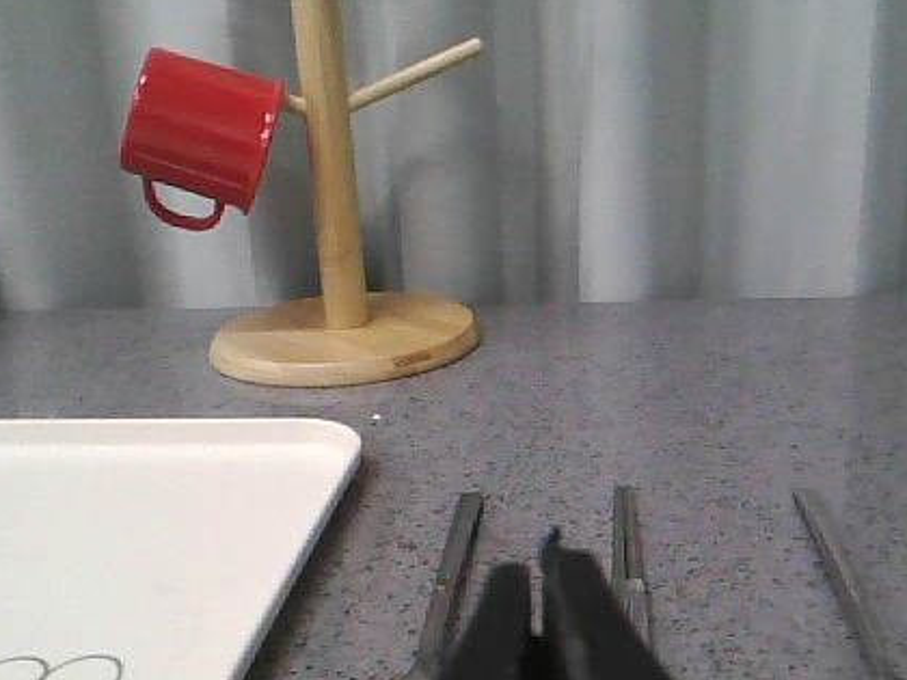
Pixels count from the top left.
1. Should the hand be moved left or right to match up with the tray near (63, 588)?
Going by the photo, left.
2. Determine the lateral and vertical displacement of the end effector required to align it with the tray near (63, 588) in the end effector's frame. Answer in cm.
The gripper should go 15.7 centimetres to the left and 12.9 centimetres down.
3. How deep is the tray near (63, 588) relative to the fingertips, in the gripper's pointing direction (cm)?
20.5 centimetres in the pointing direction.
